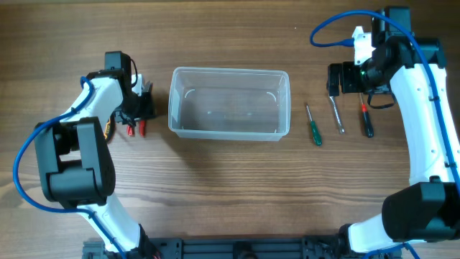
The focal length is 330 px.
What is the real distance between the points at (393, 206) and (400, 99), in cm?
16.1
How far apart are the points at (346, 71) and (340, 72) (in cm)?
1.8
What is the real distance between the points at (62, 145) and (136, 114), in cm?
32.0
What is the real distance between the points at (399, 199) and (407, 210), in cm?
2.5
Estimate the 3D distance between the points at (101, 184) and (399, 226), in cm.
43.1
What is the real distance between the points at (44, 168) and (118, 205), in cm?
16.5
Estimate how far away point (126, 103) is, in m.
0.76
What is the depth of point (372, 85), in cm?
63.2
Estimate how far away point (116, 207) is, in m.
0.59
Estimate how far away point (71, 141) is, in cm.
51.6
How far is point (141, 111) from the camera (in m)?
0.84
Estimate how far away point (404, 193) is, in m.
0.45
